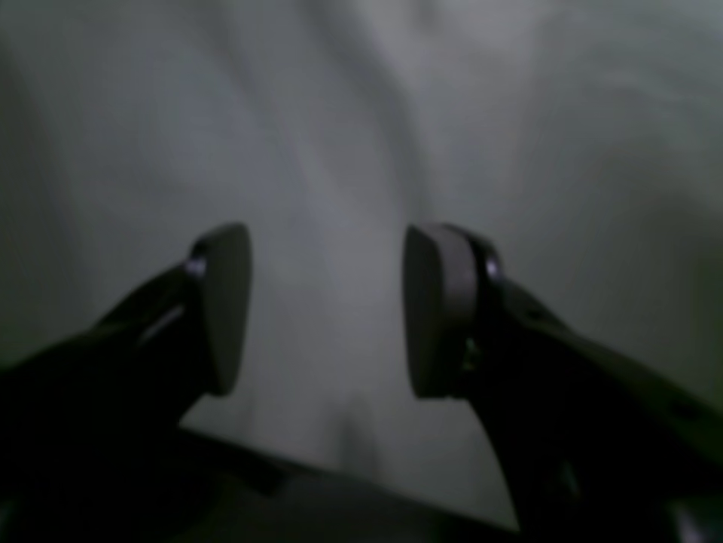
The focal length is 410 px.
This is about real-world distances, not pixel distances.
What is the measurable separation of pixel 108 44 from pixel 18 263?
0.465 feet

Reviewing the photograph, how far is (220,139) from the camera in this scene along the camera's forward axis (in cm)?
22.2

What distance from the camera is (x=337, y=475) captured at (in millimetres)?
189

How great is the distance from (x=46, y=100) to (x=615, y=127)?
31.8 cm

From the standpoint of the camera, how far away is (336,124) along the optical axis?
0.217m

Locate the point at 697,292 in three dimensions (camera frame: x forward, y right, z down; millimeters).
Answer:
(191, 149, 10)

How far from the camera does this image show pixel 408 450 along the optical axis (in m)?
0.188

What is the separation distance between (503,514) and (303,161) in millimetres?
191

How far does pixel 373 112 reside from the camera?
0.711ft

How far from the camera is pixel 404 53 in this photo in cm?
22.0

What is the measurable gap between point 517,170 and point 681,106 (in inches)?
3.21

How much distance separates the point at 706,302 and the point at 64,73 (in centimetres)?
36.4

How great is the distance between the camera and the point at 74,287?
0.216 metres

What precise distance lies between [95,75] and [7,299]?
14.2 centimetres

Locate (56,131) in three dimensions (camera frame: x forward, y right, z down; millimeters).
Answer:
(232, -183, -84)

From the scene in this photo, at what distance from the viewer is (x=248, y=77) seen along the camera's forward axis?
22.5 cm

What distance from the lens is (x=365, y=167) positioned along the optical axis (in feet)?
0.698

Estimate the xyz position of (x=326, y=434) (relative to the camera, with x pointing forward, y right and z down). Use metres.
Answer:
(0.193, -0.017, 0.077)
